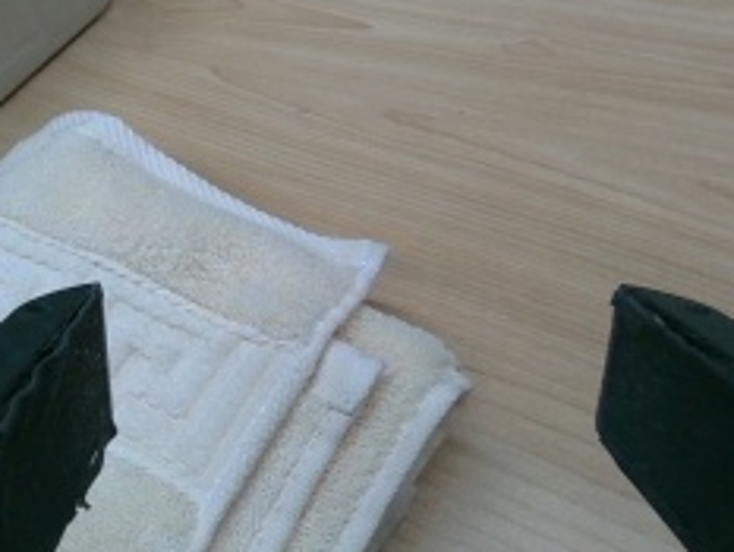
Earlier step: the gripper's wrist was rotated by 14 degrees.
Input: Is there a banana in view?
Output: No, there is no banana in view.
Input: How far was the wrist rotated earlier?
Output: The wrist was rotated by 14 degrees.
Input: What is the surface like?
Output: It is a light surface with a wood-grain look.
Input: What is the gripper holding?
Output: The gripper isn't holding anything; its jaws are open.
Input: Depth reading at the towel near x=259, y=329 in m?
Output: 0.172 m
